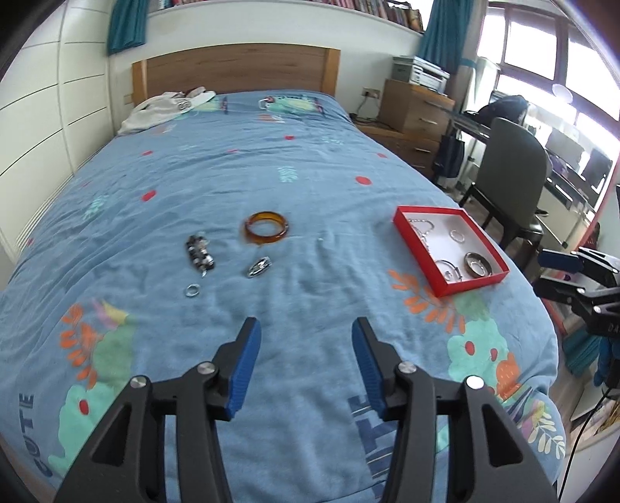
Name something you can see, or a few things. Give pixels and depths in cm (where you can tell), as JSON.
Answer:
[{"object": "red box", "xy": [450, 247], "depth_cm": 44.2}, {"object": "blue patterned bedspread", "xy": [310, 162], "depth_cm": 66.2}, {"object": "amber bangle", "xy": [266, 229]}, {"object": "small silver ring", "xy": [192, 289]}, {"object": "grey chair", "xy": [507, 174]}, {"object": "dark beaded bracelet", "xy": [199, 253]}]

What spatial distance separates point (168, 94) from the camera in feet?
3.536

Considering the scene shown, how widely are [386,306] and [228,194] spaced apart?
38.1 cm

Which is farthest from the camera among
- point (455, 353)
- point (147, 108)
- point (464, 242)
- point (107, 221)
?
point (147, 108)

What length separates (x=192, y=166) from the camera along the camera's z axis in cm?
57.4

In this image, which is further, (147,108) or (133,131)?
(147,108)

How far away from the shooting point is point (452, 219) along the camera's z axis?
0.500 metres

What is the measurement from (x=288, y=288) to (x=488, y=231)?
1.884m

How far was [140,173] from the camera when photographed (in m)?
0.538

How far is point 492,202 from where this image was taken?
0.922 metres

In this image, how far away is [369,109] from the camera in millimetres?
1721

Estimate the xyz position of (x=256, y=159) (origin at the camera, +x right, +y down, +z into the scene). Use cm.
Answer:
(-14.5, -28.9, 63.1)

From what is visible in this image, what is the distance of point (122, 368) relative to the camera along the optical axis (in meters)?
0.213

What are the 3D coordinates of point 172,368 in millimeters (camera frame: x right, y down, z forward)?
(-162, 130, 231)

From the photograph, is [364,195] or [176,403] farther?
[364,195]

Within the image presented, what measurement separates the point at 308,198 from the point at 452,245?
0.331 metres

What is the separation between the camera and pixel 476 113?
40.68 inches

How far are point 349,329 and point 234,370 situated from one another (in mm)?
238
